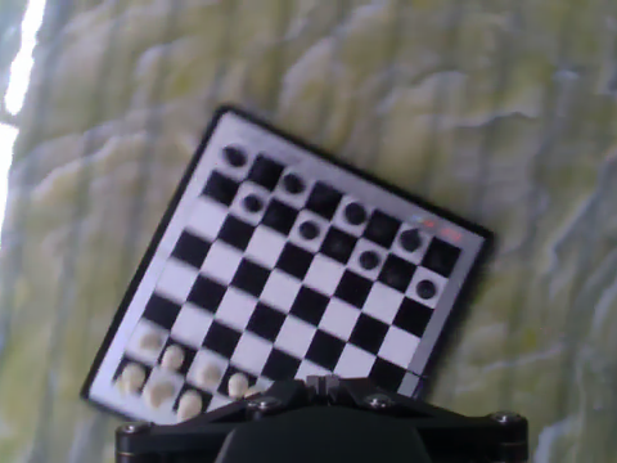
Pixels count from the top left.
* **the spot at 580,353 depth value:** 15.7 in
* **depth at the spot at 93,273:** 16.7 in
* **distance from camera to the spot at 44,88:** 16.8 in
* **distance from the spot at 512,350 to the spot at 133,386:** 10.4 in
